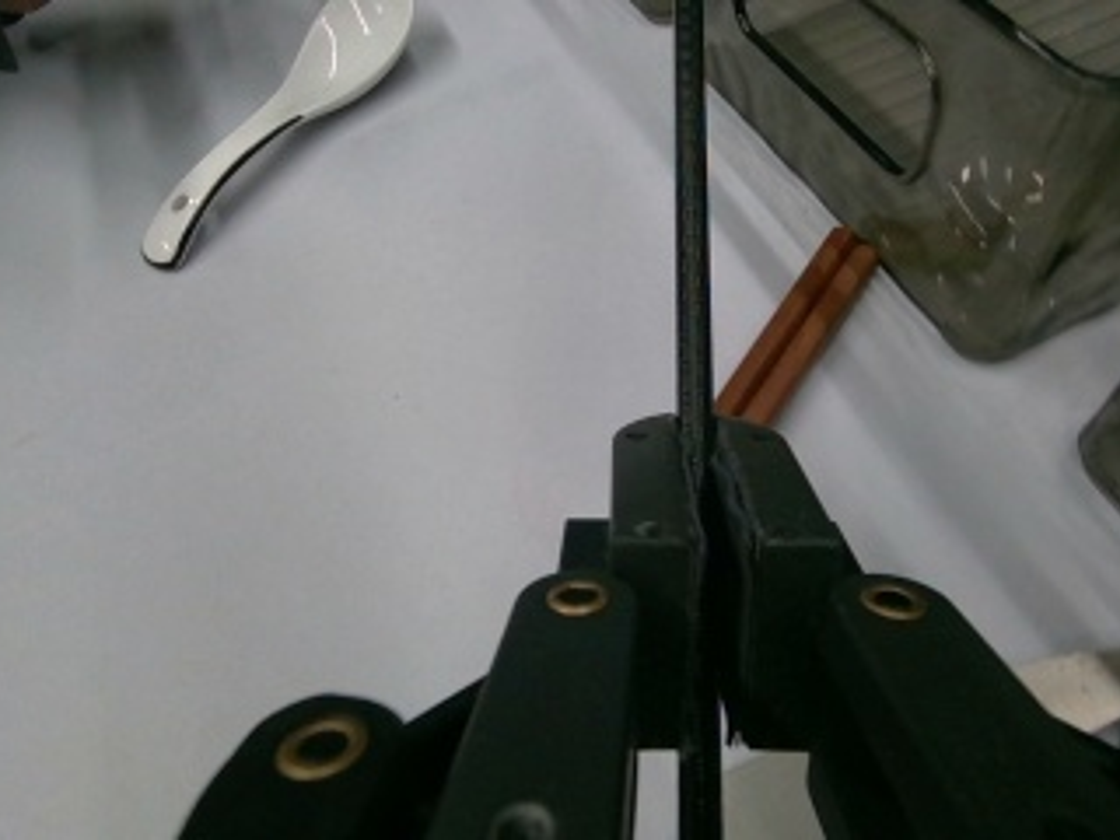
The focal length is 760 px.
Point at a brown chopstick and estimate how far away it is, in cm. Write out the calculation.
Location: (810, 316)
Endpoints: (777, 316), (823, 348)
Span in the image = sqrt((823 - 777)^2 + (348 - 316)^2) = 56 px
Actual span: about 1.4 cm
Distance from the camera = focal length * actual span / span in the image = 760 * 1.4 / 56 = 19.0 cm
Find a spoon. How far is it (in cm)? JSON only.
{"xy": [351, 54], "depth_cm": 26.8}
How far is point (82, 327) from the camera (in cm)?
23.2
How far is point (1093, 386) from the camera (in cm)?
17.5
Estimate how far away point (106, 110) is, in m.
0.29
